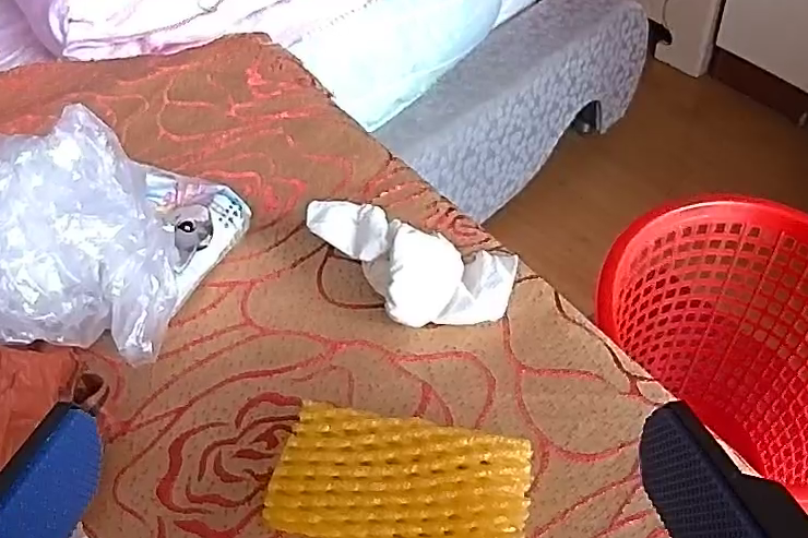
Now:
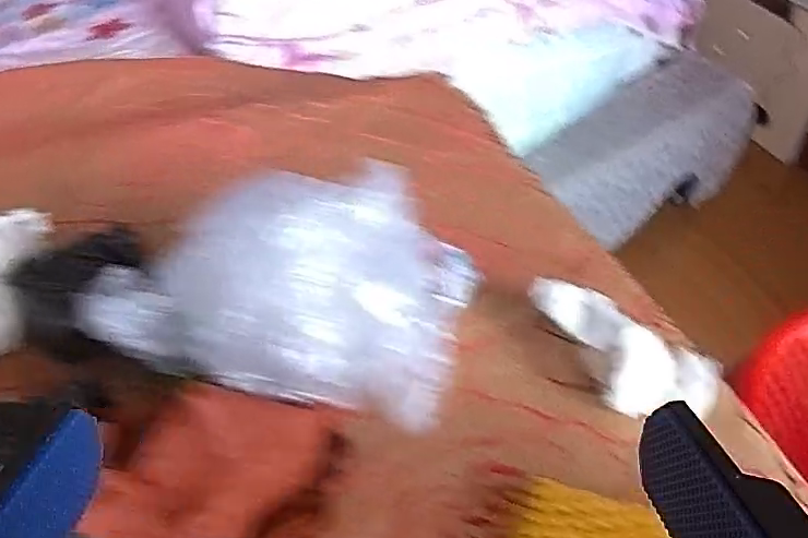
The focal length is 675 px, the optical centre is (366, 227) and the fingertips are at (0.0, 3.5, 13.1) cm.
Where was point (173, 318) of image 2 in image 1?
out of view
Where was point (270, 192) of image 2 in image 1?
out of view
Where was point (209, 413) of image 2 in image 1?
out of view
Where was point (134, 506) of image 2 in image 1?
out of view
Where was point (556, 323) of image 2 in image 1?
[332, 244]
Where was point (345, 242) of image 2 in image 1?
[51, 186]
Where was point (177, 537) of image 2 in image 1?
out of view
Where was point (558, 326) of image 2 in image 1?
[335, 247]
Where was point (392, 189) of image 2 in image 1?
[98, 130]
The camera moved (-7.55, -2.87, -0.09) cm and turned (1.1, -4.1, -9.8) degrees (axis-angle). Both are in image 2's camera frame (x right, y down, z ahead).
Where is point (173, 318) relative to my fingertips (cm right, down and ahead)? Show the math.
Match in image 1: out of view, so can't triangulate
Depth ≈ 19.9 cm
Right of the camera ≈ -5.9 cm
Down from the camera ≈ 2.8 cm
From the fingertips = (right, down, depth) - fingertips = (-5.9, 2.8, 19.9) - (0.0, 3.5, 13.1) = (-5.9, -0.7, 6.8) cm
Is that point where the fingertips would close? no
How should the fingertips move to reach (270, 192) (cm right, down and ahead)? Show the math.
Match in image 1: out of view, so can't triangulate
Depth ≈ 20.2 cm
Right of the camera = (x - centre x) · depth / focal length = (270 - 366) · 20.2 / 675 = -2.9 cm
Down from the camera = (y - centre y) · depth / focal length = (192 - 227) · 20.2 / 675 = -1.0 cm
From the fingertips = (right, down, depth) - fingertips = (-2.9, -1.0, 20.2) - (0.0, 3.5, 13.1) = (-2.9, -4.5, 7.1) cm
Is that point where the fingertips would close? no
